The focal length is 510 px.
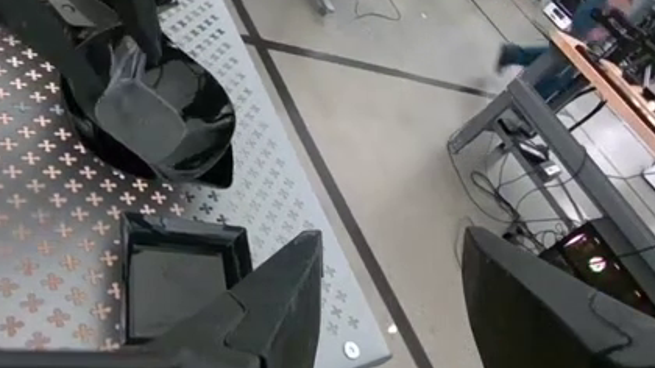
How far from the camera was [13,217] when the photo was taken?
8.58 inches

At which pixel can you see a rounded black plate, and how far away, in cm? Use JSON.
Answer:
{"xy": [206, 94], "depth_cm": 27.8}

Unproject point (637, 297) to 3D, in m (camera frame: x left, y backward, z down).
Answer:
(-1.217, -1.956, 0.444)

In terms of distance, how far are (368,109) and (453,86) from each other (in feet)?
3.749

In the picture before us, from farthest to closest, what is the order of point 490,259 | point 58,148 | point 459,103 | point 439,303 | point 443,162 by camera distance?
point 459,103 → point 443,162 → point 439,303 → point 58,148 → point 490,259

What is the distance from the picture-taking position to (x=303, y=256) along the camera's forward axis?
0.295 ft

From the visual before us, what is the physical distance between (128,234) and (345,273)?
13.1 cm

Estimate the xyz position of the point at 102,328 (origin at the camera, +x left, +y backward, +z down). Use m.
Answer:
(0.092, -0.210, 0.059)

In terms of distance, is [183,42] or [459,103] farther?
[459,103]

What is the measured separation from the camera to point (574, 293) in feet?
0.240

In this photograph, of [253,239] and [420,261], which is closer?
[253,239]

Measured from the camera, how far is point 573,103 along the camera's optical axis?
9.668ft

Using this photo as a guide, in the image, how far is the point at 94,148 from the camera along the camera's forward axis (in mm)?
260

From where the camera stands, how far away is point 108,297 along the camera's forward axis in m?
0.221

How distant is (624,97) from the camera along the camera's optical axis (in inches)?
84.25

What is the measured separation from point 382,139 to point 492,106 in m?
0.685

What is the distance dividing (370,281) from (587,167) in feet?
3.952

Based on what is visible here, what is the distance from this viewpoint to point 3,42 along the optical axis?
268 mm
